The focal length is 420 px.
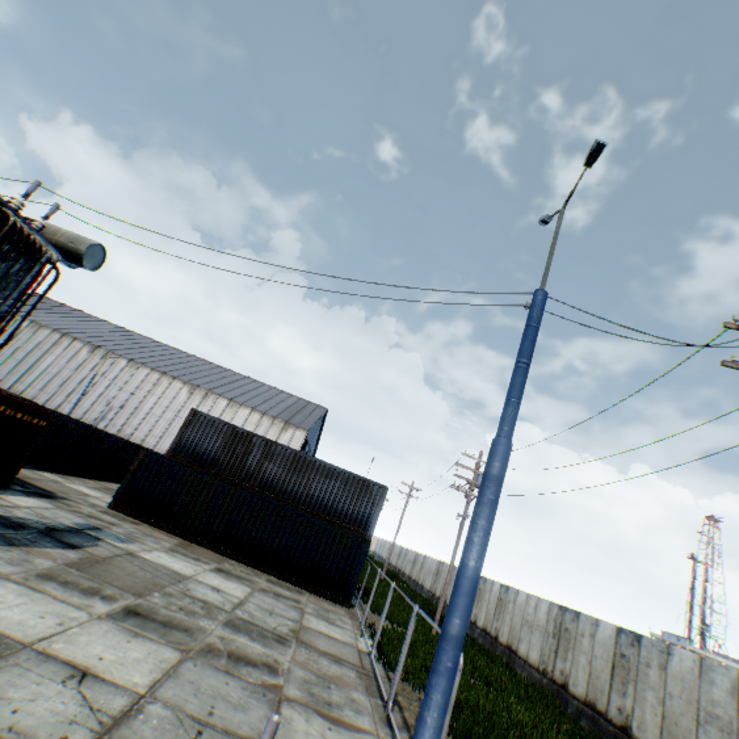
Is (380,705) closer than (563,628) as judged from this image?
Yes

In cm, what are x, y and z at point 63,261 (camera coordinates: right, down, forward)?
(-795, -279, 1092)

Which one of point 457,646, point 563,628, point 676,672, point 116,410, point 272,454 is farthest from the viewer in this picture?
point 116,410

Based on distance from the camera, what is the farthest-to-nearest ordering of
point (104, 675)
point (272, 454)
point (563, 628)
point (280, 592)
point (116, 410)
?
1. point (116, 410)
2. point (272, 454)
3. point (563, 628)
4. point (280, 592)
5. point (104, 675)

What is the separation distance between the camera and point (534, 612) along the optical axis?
2102 centimetres

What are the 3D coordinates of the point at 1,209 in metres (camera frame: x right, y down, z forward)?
(-7.42, -3.23, 8.47)

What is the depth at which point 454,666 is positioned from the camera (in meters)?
5.04

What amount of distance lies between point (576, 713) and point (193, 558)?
15576 mm

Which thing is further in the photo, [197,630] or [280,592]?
[280,592]

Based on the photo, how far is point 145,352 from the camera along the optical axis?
55.5 metres

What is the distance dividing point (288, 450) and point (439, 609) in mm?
11393

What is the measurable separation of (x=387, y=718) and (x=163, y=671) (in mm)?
4887

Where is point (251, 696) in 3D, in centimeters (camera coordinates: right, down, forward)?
(-211, 586, 765)

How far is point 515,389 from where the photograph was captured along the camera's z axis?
6.30m

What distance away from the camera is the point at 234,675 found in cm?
819

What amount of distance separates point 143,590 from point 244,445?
43.5ft

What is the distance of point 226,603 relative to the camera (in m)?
12.6

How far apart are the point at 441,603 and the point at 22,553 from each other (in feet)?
59.7

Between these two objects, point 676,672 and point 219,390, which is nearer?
point 676,672

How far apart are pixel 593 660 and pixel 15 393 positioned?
53173mm

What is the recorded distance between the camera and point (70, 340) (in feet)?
166

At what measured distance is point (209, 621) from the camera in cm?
1053

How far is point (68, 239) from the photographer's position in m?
10.8
